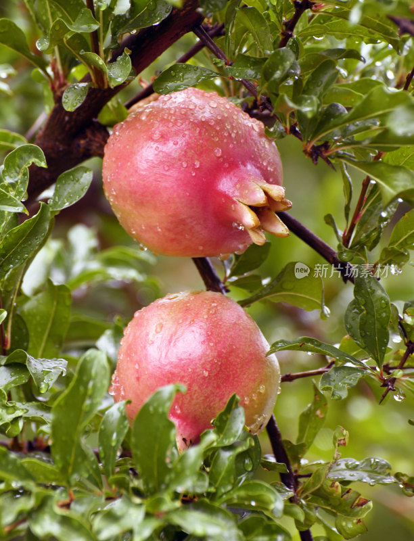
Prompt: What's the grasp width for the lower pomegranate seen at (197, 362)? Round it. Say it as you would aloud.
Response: Eight centimetres.

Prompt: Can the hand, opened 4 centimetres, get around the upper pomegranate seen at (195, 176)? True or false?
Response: False.

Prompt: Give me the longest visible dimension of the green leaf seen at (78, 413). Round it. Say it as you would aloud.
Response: Six centimetres.

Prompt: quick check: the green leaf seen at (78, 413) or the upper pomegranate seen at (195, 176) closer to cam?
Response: The green leaf.

